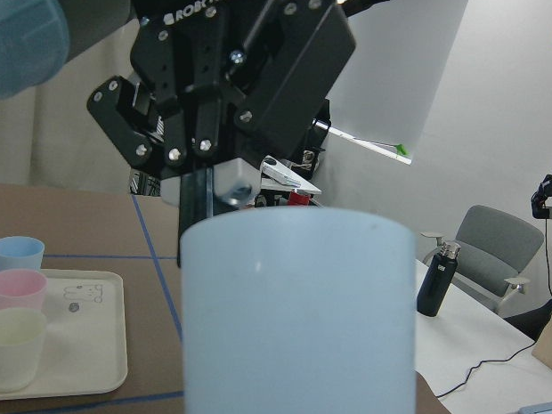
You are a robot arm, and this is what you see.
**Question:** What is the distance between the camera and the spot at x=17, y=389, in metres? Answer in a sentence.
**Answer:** It's about 0.5 meters away.

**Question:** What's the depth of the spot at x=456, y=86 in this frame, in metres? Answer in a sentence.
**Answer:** Its depth is about 3.0 meters.

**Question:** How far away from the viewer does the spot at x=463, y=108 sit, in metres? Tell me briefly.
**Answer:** Estimated at 2.9 meters.

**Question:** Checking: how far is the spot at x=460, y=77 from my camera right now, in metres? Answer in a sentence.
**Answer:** Its depth is about 2.9 meters.

